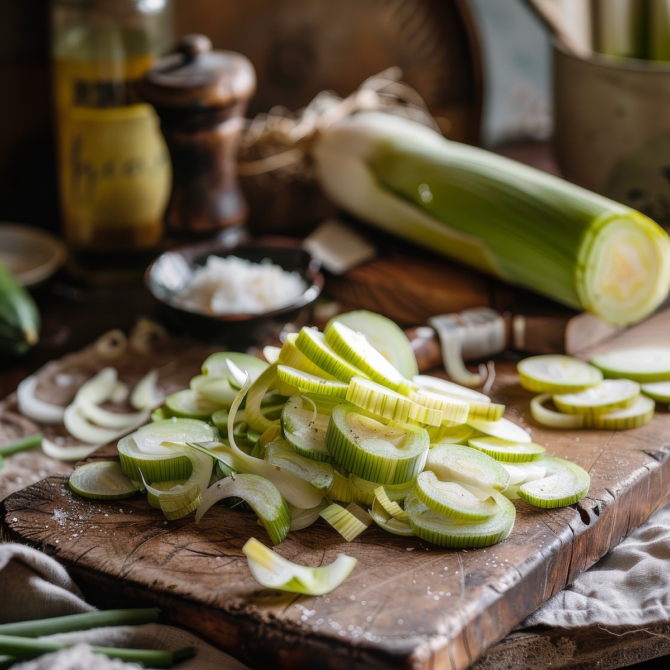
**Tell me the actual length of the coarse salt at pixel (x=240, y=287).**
64 mm.

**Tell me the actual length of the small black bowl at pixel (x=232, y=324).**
88 mm.

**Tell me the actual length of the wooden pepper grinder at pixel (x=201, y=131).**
108 mm.

